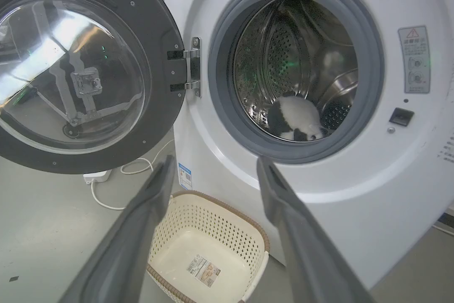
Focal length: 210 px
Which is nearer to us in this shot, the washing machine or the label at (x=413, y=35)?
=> label
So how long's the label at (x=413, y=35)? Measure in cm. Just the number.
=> 8.1
